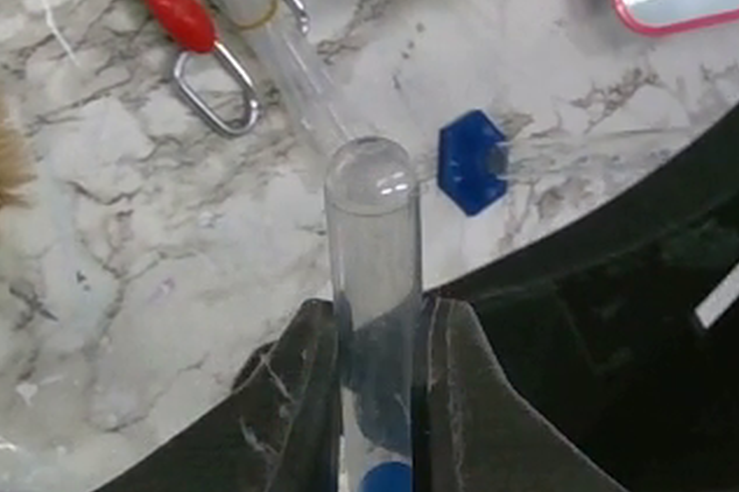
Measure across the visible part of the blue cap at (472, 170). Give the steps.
Real size: about 5.5 cm
Edge pixels: (472, 113), (472, 215)
Size in pixels = 215 - 113 = 102 px
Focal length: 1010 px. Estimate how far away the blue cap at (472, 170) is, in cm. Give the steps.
Distance = focal length * real size / size in pixels = 1010 * 5.5 / 102 = 54.5 cm
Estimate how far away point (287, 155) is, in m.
0.47
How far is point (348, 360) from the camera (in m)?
0.13
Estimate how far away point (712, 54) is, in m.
0.75
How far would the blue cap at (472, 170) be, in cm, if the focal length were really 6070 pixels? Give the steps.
Distance = focal length * real size / size in pixels = 6070 * 5.5 / 102 = 327.3 cm
